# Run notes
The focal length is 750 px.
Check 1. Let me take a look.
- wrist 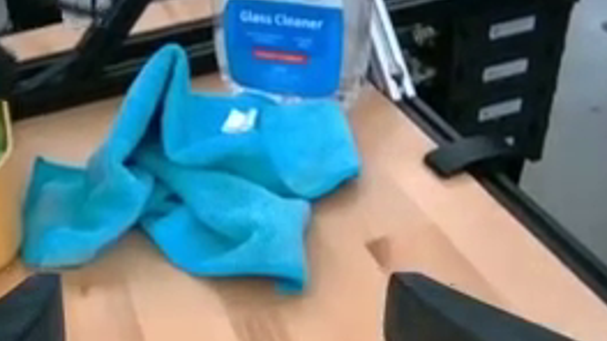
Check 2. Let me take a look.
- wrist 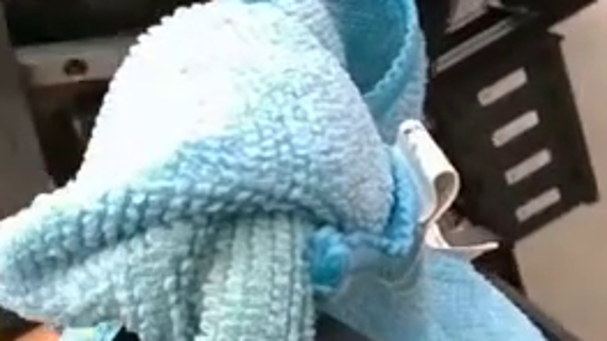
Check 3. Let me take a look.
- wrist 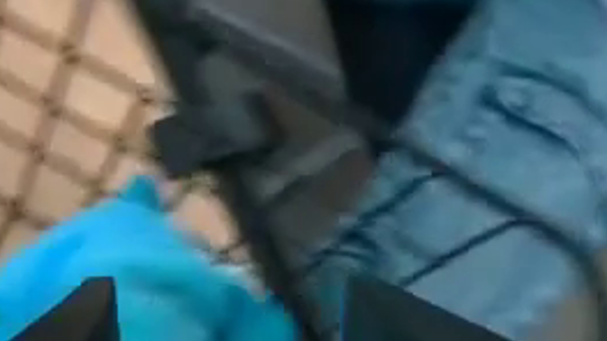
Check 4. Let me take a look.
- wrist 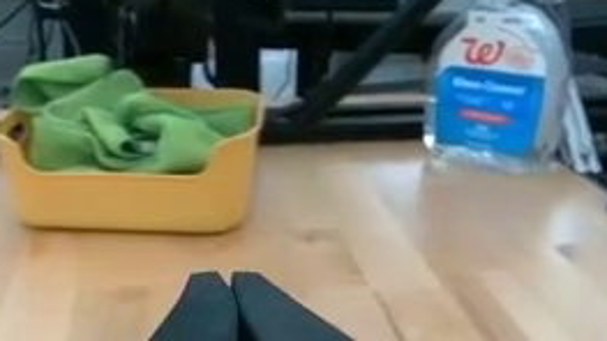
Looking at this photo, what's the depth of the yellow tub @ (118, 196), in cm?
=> 54.5cm, roughly.
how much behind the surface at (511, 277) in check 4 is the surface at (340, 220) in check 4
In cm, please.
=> The gap is 8.1cm.
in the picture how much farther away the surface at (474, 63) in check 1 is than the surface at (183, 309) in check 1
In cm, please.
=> The gap is 32.7cm.
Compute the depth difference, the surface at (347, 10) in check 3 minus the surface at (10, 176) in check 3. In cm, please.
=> 34.2cm farther.
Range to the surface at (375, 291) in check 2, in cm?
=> Around 10.7cm.
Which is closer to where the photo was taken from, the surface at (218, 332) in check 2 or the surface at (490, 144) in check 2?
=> Should be the surface at (218, 332) in check 2.
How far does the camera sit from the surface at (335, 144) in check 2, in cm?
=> 9.4cm from the camera.
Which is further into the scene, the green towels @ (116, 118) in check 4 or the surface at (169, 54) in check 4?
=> Farther: the surface at (169, 54) in check 4
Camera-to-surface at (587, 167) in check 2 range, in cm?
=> Close to 76.1cm.
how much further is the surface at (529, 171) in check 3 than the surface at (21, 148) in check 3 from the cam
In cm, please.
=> by 19.5cm
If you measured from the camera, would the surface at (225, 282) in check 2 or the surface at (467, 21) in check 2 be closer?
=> The surface at (225, 282) in check 2, I think.
